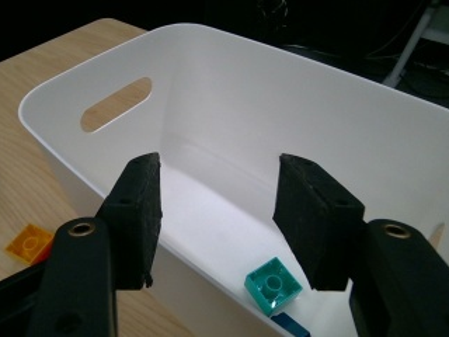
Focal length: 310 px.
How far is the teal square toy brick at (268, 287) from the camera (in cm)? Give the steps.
Physical size: about 3.5 cm
Edges: (254, 299), (288, 272)
Size in the image = sqrt((288 - 254)^2 + (299 - 272)^2) = 43 px
Depth = focal length * physical size / size in the image = 310 * 3.5 / 43 = 25.2 cm
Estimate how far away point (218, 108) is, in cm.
31.9
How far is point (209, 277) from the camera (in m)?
0.120
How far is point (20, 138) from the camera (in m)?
0.400
